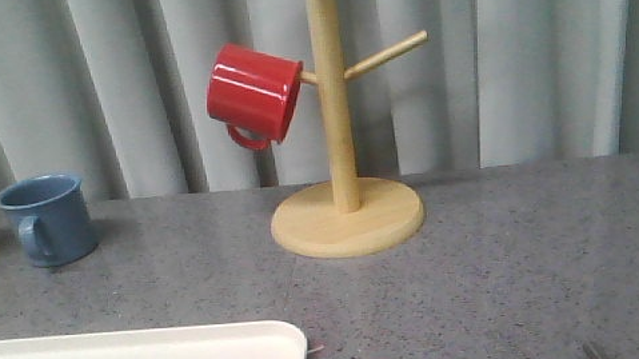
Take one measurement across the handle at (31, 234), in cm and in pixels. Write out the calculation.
Physical span ≈ 4.3 cm
Edge pixels: (24, 217), (42, 259)
Span in pixels = √((42 - 24)² + (259 - 217)²) = 46 px
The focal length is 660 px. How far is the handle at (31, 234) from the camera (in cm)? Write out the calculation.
Distance = focal length · physical span / span in pixels = 660 · 4.3 / 46 = 61.7 cm
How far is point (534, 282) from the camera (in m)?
0.517
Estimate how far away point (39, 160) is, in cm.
73.4
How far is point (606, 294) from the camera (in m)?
0.495
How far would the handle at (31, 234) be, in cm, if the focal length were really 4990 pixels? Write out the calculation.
Distance = focal length · physical span / span in pixels = 4990 · 4.3 / 46 = 466.5 cm
